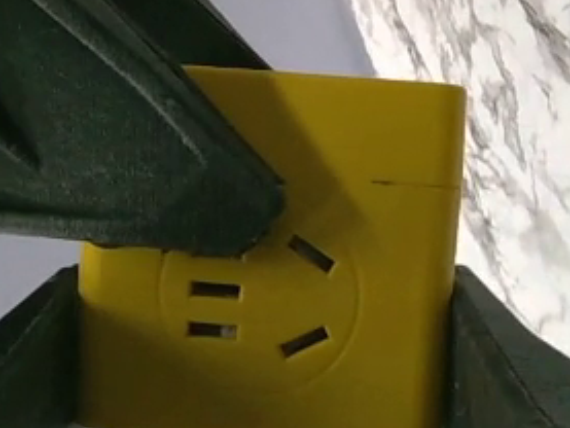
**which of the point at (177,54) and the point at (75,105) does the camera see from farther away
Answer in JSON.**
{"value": "point at (177,54)"}

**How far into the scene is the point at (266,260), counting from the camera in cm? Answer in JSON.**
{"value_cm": 12.4}

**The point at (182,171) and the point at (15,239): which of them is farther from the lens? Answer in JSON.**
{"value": "point at (15,239)"}

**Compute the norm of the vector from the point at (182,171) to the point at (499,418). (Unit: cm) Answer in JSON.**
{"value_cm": 5.4}

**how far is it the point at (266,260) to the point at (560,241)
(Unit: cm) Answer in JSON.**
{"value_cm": 47.6}

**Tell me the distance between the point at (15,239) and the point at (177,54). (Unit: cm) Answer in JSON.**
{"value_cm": 49.8}

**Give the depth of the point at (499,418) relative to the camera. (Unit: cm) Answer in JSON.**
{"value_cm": 9.9}

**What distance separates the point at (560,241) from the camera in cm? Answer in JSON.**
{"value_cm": 55.7}

